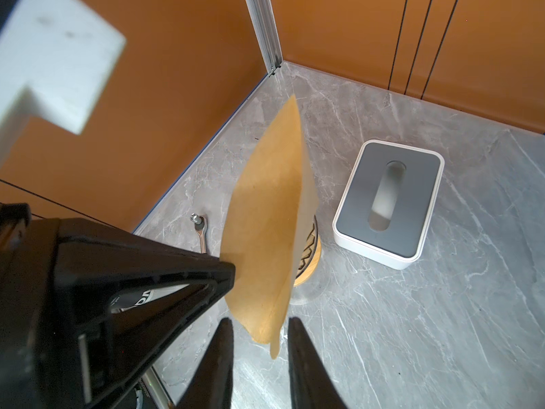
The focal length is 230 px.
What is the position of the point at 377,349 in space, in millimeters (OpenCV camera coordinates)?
(152, 198, 347)

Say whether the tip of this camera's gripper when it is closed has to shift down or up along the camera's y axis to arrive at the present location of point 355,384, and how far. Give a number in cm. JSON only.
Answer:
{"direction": "down", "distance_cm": 19.2}

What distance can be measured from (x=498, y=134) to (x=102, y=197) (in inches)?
31.47

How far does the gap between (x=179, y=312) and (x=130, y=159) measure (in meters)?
0.51

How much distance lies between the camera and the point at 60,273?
6.8 cm

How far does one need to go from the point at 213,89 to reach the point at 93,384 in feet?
2.04

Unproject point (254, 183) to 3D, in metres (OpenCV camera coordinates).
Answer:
(-0.009, -0.010, 0.116)

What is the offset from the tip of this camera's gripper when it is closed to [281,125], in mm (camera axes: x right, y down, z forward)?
(9, -83, 12)

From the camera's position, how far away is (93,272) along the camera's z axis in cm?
7.4

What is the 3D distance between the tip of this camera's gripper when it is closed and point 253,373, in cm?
34.8

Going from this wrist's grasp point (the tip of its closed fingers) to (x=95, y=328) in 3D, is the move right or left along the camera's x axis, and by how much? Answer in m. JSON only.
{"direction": "left", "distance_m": 0.058}

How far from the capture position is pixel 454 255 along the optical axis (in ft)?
1.21

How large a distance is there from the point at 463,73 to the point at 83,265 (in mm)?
592

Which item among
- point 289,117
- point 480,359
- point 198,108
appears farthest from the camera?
point 198,108

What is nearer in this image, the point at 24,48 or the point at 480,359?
the point at 24,48

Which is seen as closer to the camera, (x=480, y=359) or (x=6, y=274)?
(x=6, y=274)

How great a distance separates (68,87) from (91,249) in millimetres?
52

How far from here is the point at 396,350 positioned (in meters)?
0.34

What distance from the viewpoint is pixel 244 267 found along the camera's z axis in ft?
0.41

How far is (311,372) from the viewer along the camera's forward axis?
0.07 meters

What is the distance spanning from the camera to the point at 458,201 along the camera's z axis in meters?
0.40

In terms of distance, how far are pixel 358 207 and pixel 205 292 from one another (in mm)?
307

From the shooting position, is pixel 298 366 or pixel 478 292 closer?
pixel 298 366

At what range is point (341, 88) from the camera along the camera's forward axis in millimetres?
557

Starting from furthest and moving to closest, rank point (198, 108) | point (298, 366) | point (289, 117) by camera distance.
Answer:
point (198, 108)
point (289, 117)
point (298, 366)

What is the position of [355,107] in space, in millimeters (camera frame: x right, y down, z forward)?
(188, -208, 524)

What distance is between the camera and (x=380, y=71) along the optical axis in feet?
1.70
